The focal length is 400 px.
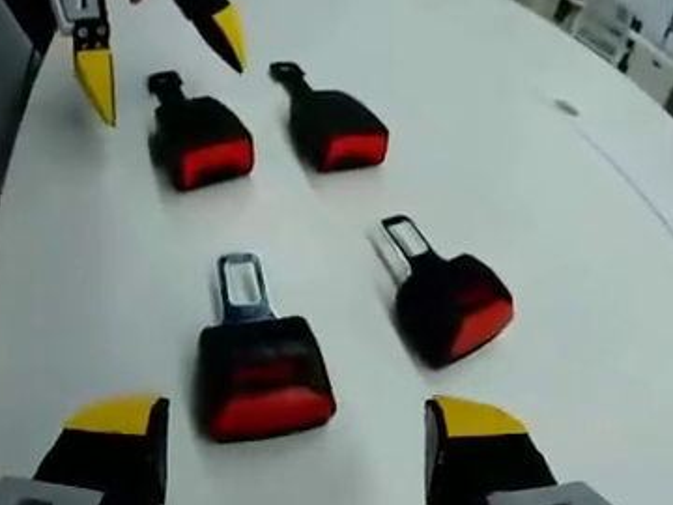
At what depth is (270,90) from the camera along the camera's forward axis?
0.320m

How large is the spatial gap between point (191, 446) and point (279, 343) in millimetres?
60

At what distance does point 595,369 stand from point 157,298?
26.7cm

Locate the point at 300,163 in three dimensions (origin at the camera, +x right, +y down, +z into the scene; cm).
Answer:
(-2.5, -6.1, 26.7)

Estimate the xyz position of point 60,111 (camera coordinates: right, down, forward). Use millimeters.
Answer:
(-224, -112, 252)

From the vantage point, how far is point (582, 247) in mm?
281

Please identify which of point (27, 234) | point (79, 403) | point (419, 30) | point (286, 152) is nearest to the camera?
point (79, 403)

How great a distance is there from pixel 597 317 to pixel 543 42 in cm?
73.4

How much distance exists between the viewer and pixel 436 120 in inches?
13.60

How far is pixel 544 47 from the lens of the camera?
0.667 m

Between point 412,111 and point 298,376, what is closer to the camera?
point 298,376

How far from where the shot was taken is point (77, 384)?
14.5 centimetres

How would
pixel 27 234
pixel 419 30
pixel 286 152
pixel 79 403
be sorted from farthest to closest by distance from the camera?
pixel 419 30, pixel 286 152, pixel 27 234, pixel 79 403

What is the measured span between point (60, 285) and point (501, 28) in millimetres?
832

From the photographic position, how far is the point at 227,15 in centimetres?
22.1

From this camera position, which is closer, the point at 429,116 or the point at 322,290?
the point at 322,290

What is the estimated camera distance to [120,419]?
0.082 m

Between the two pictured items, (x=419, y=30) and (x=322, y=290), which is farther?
(x=419, y=30)

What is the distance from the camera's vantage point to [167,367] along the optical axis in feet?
0.536

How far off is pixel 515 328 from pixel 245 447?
163 mm

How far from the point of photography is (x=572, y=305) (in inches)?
9.50

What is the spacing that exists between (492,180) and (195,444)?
281 millimetres

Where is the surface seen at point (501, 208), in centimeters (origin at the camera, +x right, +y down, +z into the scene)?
(12.8, -3.1, 28.6)
